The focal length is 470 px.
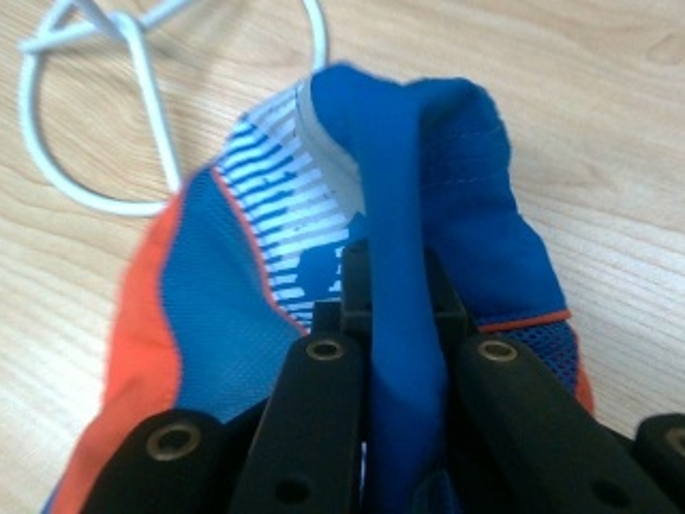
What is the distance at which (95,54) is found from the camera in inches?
8.28

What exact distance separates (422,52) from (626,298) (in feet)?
0.398

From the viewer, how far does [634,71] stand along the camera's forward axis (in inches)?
6.97

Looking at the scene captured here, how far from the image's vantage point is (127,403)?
0.538 ft

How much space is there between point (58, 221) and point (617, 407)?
0.220 meters

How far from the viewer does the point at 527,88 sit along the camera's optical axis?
18.1cm

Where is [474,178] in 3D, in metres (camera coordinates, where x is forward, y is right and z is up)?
(0.129, 0.036, 0.022)

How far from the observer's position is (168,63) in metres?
0.204

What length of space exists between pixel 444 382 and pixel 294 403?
0.026 meters

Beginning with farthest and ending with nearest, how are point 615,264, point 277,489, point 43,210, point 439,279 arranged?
point 43,210 → point 615,264 → point 439,279 → point 277,489

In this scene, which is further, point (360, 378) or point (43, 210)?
point (43, 210)

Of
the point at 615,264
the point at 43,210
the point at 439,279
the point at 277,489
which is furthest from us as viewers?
the point at 43,210

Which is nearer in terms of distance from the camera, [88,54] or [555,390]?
[555,390]

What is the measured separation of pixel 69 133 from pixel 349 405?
0.654 feet

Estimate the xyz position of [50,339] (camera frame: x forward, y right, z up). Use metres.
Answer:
(0.179, -0.114, -0.032)

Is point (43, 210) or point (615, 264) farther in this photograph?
point (43, 210)

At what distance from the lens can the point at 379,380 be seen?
74 millimetres

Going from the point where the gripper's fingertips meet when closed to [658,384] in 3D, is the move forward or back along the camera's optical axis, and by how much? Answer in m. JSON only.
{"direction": "forward", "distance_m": 0.037}

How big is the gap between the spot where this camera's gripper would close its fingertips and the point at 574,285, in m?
0.087

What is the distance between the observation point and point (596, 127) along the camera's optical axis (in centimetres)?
17.4

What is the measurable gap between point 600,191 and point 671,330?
0.052m

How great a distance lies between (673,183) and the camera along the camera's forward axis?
0.540 ft

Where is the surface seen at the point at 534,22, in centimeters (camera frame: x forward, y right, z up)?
(18.8, 7.7, 9.5)

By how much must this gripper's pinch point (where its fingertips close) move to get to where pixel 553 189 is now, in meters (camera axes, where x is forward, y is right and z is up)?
(0.058, 0.069, 0.031)

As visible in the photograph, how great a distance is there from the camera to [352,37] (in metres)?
0.197

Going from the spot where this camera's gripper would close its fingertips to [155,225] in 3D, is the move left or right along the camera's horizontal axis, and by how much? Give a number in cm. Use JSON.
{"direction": "left", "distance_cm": 8.1}

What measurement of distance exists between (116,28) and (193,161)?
0.055 metres
